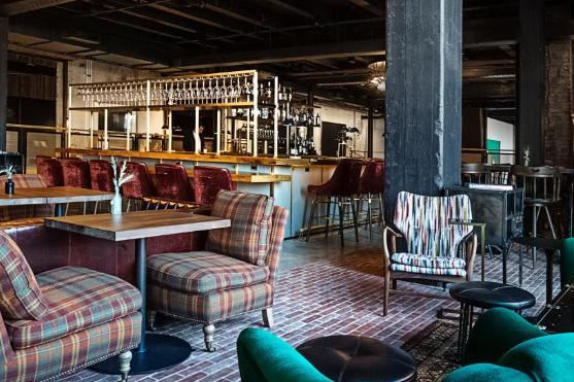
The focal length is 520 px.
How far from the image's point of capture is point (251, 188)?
7.78 m

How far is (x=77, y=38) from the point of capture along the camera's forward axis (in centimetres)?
1153

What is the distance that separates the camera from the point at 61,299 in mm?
2789

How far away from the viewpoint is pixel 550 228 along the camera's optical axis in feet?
24.5

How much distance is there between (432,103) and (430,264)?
174cm

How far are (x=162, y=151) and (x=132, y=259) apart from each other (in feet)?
19.5

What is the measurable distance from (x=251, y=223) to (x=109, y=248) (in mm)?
1061

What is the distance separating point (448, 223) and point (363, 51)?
713 centimetres

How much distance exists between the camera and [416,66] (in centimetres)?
526

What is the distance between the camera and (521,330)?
5.37 ft

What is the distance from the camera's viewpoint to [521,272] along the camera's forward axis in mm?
5854

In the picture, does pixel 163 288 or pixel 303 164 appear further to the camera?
pixel 303 164

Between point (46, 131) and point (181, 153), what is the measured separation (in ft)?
19.6

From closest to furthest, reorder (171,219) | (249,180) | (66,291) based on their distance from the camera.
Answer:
1. (66,291)
2. (171,219)
3. (249,180)

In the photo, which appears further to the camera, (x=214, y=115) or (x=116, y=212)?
(x=214, y=115)

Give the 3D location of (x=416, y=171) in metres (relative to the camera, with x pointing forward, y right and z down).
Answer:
(5.28, 1.32, -0.20)

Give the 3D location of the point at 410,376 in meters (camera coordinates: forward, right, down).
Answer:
(2.01, 0.48, 0.72)

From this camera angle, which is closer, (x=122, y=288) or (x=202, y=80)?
(x=122, y=288)

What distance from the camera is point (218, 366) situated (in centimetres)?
326

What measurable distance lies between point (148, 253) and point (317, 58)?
8840 mm

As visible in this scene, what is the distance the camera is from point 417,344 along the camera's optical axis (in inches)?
145

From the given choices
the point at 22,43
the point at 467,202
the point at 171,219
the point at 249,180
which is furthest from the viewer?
the point at 22,43

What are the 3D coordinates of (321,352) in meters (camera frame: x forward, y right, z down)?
(2.18, 0.14, 0.67)
